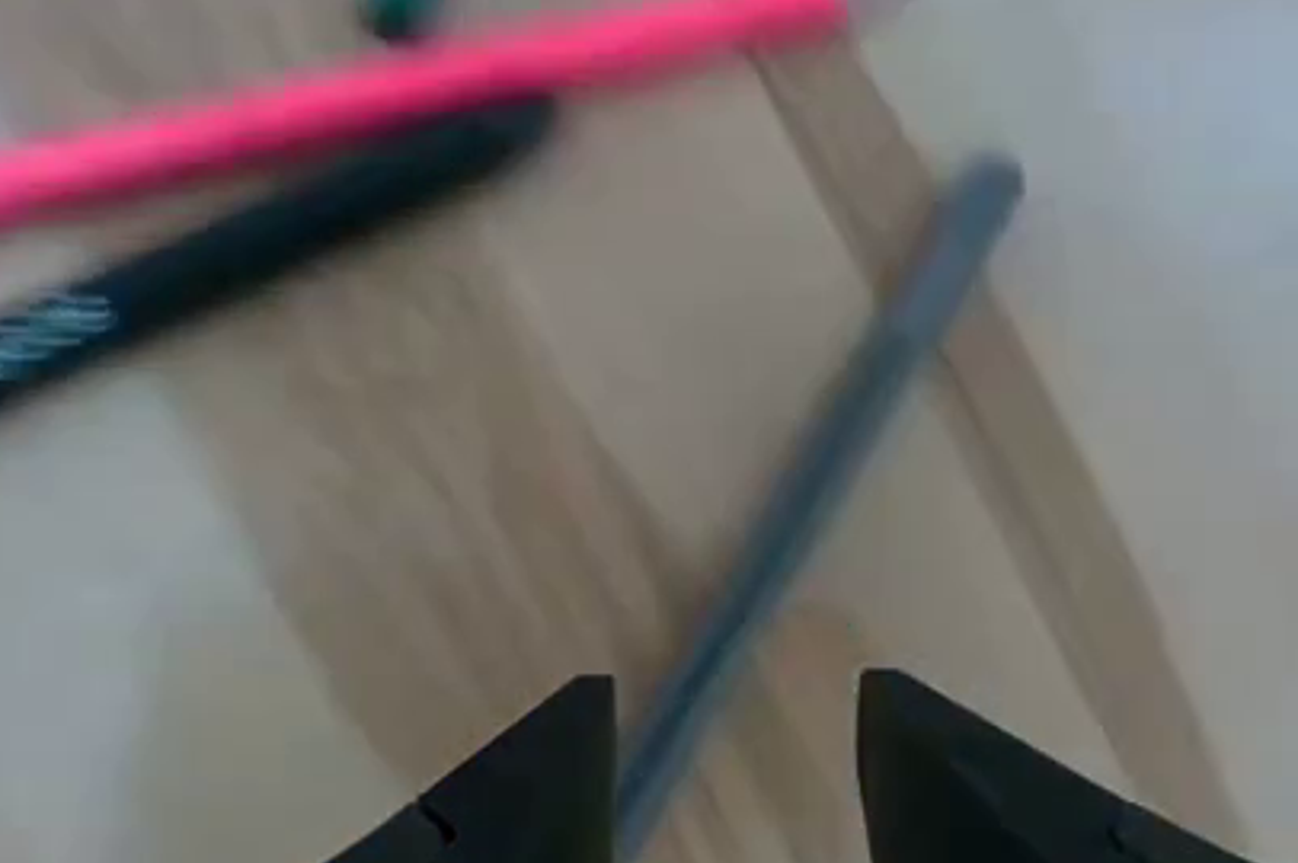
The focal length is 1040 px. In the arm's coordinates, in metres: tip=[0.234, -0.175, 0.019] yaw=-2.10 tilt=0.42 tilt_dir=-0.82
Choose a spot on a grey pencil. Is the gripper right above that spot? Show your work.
Grey pencil: at (836, 468)
Spot straight below the gripper: (696, 698)
Error right in the image ≈ 0.019 m
Error up in the image ≈ 0.031 m
Image right, in the arm's axes = (cos(yaw), sin(yaw)) = (cos(-2.10), sin(-2.10)) = (-0.505, -0.863)
Image up, in the arm's axes = (-sin(yaw), cos(yaw)) = (0.863, -0.505)
Move = error right × image right + error up × image up = 0.019 × (-0.505, -0.863) + 0.031 × (0.863, -0.505) = (0.017, -0.032) m
Goal = tip + move = (0.234, -0.175) + (0.017, -0.032) = (0.251, -0.207) m
Length of the move = √(0.017² + (-0.032)²) = 0.036 m
Lined up (within 0.02 m)? 0.036 ≥ 0.02, so no
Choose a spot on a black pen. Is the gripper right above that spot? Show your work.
Black pen: at (39, 362)
Spot straight below the gripper: (696, 698)
Error right in the image ≈ -0.083 m
Error up in the image ≈ 0.042 m
Image right, in the arm's axes = (cos(yaw), sin(yaw)) = (cos(-2.10), sin(-2.10)) = (-0.505, -0.863)
Image up, in the arm's axes = (-sin(yaw), cos(yaw)) = (0.863, -0.505)
Move = error right × image right + error up × image up = -0.083 × (-0.505, -0.863) + 0.042 × (0.863, -0.505) = (0.078, 0.050) m
Goal = tip + move = (0.234, -0.175) + (0.078, 0.050) = (0.312, -0.125) m
Length of the move = √(0.078² + 0.050²) = 0.093 m
Lined up (within 0.02 m)? 0.093 ≥ 0.02, so no
